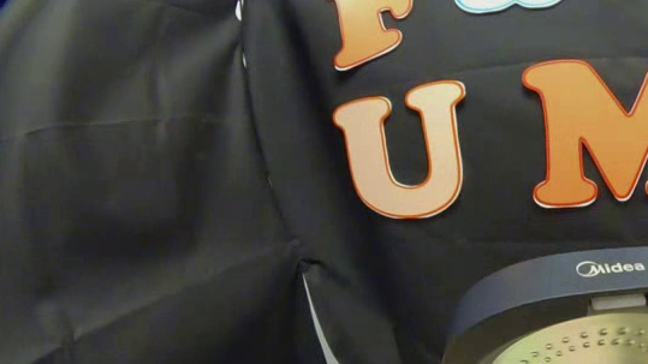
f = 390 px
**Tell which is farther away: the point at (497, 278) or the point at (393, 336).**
The point at (393, 336).

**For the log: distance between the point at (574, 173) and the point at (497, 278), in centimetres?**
48.6 cm.

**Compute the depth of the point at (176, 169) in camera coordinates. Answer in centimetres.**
78.9 cm.

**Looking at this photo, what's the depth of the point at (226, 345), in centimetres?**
75.1 cm.

